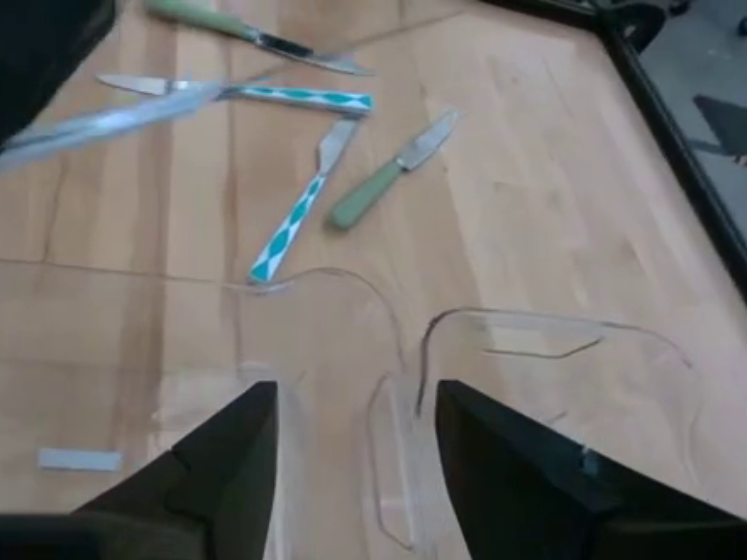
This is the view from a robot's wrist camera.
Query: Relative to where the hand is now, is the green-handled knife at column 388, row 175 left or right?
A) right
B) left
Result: A)
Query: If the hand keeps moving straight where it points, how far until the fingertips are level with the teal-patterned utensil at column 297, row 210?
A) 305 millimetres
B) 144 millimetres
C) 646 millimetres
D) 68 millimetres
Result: A)
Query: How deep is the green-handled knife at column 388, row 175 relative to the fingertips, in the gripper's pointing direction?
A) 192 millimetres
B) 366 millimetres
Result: B)
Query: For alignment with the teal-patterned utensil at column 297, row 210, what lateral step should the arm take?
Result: 17 millimetres left
